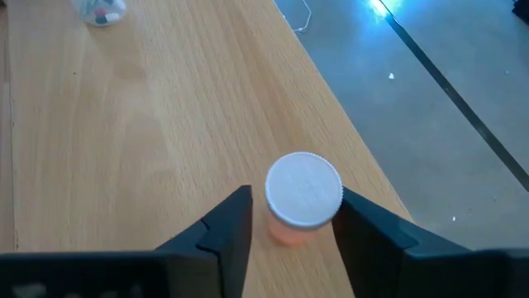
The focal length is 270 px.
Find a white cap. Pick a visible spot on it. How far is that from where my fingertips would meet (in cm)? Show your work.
Where the fingertips would meet: pixel (296, 195), depth: about 10.9 cm
White cap: pixel (302, 196), depth: about 8.9 cm
Ahead = object depth - fingertip depth = 8.9 - 10.9 = -2.0 cm
Right of the fingertips: about 0.0 cm
Down from the fingertips: about -0.3 cm
Distance = sqrt(ahead^2 + right^2 + down^2) = sqrt((-2.0)^2 + 0.0^2 + (-0.3)^2) = 2.0 cm
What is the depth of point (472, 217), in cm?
122.0
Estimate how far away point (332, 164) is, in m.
0.164
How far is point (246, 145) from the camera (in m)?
0.166
